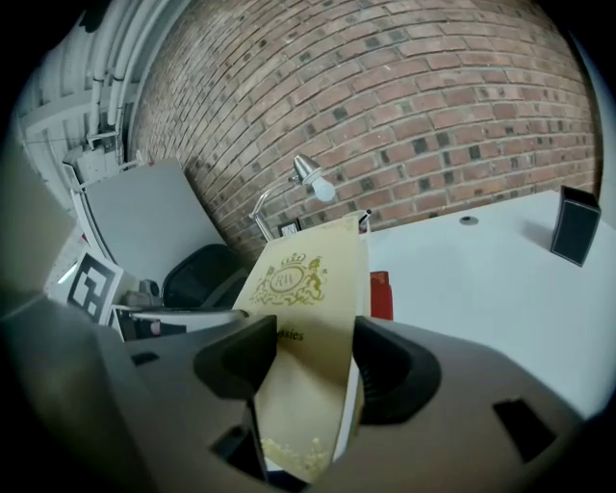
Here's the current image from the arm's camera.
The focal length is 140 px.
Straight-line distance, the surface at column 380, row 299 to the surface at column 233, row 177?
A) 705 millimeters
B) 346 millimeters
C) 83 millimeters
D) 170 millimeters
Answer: A
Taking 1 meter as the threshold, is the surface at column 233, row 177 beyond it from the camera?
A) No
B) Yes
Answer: A
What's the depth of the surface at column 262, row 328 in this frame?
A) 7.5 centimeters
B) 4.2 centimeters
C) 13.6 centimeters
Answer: A
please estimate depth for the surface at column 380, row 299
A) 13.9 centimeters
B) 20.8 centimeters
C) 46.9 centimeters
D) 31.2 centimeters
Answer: B
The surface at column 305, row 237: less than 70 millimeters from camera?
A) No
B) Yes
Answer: A
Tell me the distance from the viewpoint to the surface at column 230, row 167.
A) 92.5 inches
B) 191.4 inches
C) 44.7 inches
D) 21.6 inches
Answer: D
